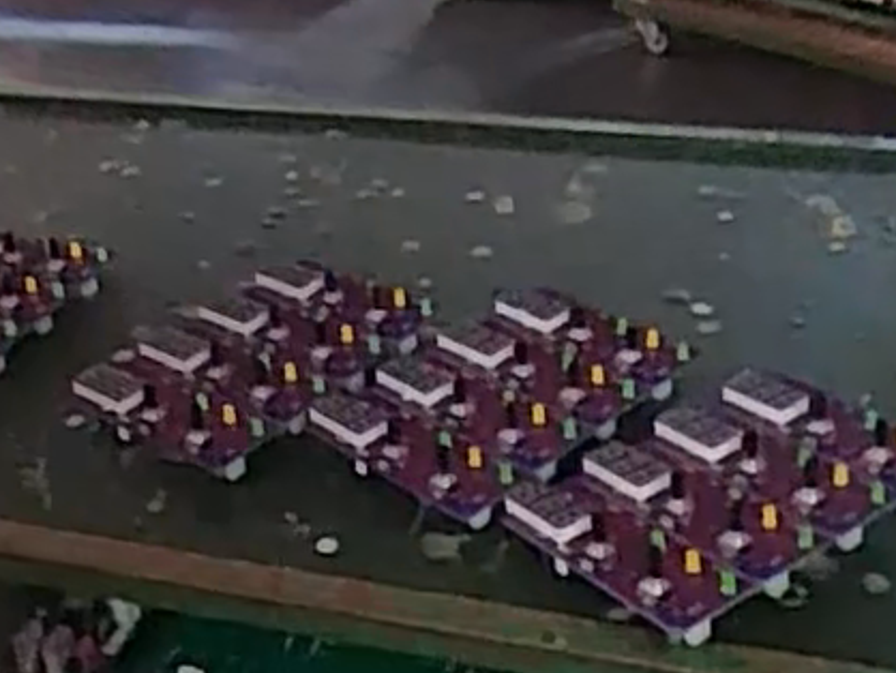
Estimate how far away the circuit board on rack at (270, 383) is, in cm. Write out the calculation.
Opposite edges: (74, 418), (431, 303)
True span ≈ 21.2 cm
Span in pixels = √((431 - 74)² + (418 - 303)²) = 375 px
Focal length ≈ 1400 px
Depth = focal length × true span / span in pixels = 1400 × 21.2 / 375 = 79.1 cm
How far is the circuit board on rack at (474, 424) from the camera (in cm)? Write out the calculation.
Opposite edges: (309, 429), (688, 355)
True span ≈ 20.4 cm
Span in pixels = √((688 - 309)² + (429 - 355)²) = 386 px
Depth = focal length × true span / span in pixels = 1400 × 20.4 / 386 = 74.0 cm
